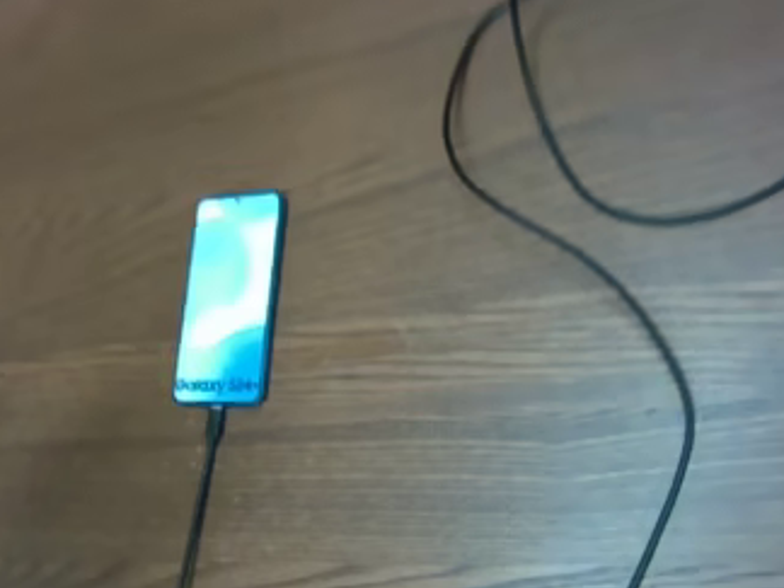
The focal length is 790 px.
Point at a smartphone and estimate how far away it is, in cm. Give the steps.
Pixel: (240, 221)
Edge pixels: (218, 404), (241, 195)
Size in the image = √((241 − 218)² + (404 − 195)²) = 210 px
Actual size ≈ 15.7 cm
Distance = focal length × actual size ÷ size in the image = 790 × 15.7 ÷ 210 = 59.1 cm
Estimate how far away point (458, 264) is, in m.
0.517
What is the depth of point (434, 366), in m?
0.509
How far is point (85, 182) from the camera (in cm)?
65.9
